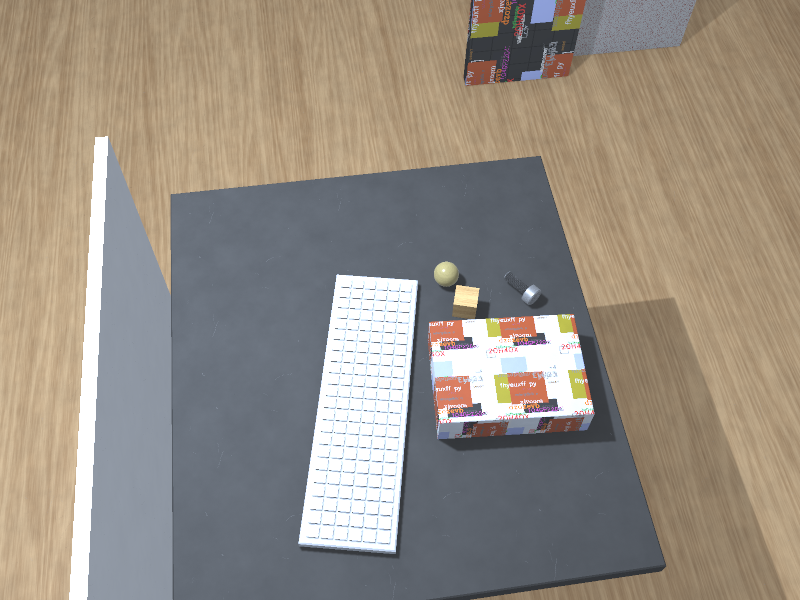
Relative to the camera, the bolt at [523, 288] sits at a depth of 1.37 m.
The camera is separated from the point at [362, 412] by 1.26 m.
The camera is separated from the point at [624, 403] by 2.04 m.
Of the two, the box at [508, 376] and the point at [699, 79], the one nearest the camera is the box at [508, 376].
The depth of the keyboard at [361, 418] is 1.25 m.
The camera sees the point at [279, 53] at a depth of 2.66 m.
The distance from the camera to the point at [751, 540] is 1.87 m.
